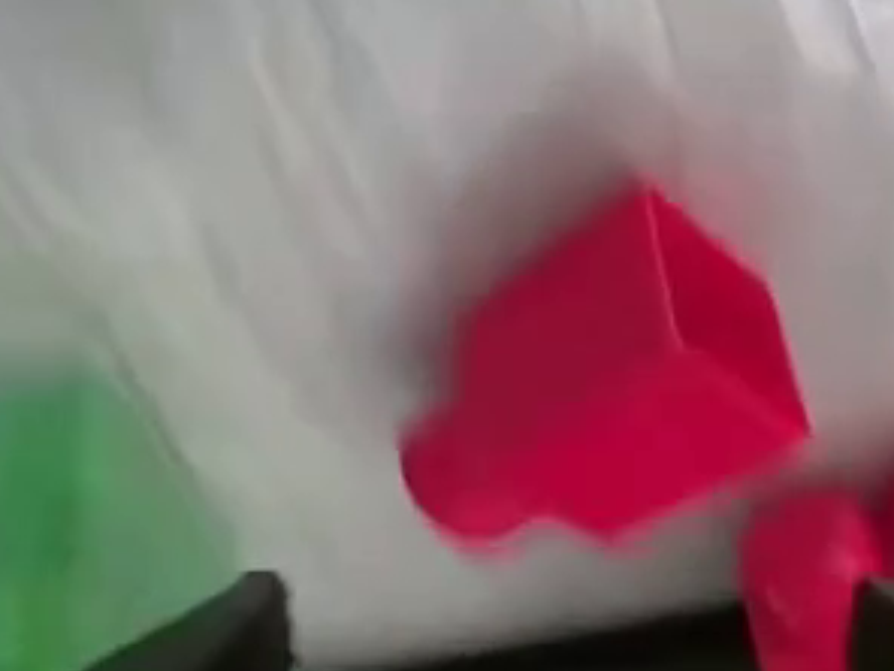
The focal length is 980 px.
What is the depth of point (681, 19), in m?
0.126
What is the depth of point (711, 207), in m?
0.151
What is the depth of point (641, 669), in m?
0.261
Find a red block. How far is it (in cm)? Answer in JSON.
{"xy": [626, 403], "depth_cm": 12.9}
